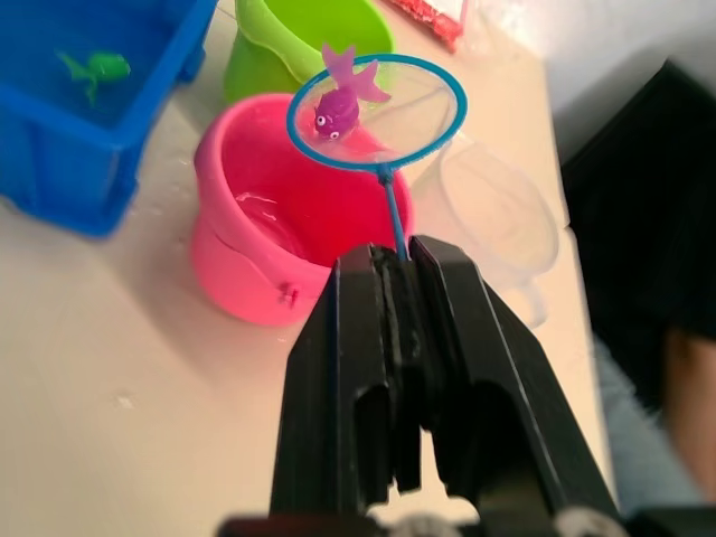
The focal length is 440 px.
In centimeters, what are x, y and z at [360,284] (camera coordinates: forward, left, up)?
(7.0, 0.0, -0.3)

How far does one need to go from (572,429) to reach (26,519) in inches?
8.11

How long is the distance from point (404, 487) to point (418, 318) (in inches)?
1.15

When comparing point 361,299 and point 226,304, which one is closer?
point 361,299

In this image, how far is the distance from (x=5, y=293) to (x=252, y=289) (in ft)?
0.372

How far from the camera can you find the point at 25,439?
0.592ft

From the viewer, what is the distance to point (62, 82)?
24.6cm

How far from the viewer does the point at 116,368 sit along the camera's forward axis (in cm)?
20.9

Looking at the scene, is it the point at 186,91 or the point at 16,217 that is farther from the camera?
the point at 186,91

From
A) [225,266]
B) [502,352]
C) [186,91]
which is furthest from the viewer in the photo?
[186,91]

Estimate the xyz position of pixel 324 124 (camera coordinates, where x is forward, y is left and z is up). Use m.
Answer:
(0.187, 0.014, 0.060)

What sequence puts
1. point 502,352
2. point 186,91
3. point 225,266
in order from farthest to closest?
point 186,91
point 225,266
point 502,352

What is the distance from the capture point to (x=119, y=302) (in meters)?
0.222

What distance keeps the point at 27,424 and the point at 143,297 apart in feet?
0.242

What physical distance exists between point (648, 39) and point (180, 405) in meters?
0.913

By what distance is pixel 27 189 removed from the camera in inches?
7.80

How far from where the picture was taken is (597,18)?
70.4 cm

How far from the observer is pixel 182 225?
0.838 feet

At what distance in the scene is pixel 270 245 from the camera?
0.176 metres

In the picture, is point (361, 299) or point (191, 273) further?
point (191, 273)

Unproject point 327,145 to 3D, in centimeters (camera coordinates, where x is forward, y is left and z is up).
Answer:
(18.5, 1.3, 5.0)

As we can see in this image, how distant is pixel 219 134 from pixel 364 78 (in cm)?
6.9

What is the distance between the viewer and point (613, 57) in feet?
2.501
